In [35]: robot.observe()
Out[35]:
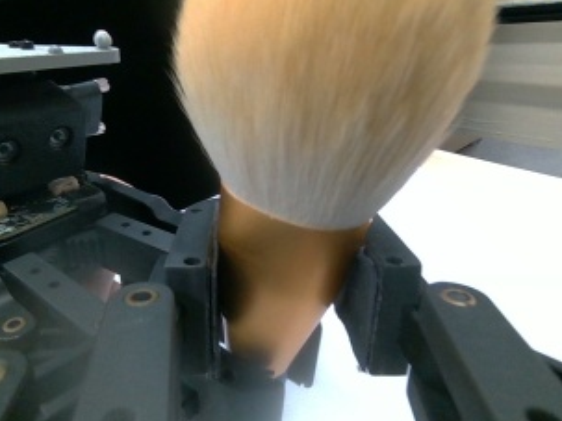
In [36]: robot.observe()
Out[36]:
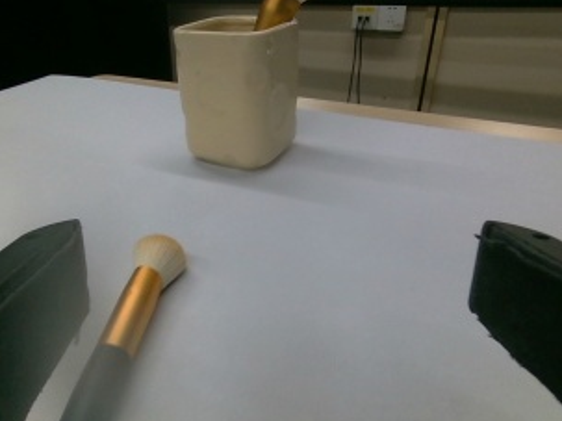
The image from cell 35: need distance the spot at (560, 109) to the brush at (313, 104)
Approx. 161.5 centimeters.
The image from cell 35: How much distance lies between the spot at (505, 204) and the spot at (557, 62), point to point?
Approx. 119.5 centimeters.
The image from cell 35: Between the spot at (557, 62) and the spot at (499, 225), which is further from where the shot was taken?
The spot at (557, 62).
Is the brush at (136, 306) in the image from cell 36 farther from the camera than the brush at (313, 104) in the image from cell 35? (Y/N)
Y.
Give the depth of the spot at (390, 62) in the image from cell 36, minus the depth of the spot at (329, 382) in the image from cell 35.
119.5 centimeters.
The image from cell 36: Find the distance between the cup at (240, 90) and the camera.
Approx. 29.4 centimeters.
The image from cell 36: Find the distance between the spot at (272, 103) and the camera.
Approx. 30.9 centimeters.
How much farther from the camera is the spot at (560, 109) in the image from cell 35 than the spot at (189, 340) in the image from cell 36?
118.1 centimeters.
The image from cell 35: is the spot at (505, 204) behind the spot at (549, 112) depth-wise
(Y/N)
N.
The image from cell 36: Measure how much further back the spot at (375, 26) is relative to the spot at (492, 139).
Approx. 101.1 centimeters.
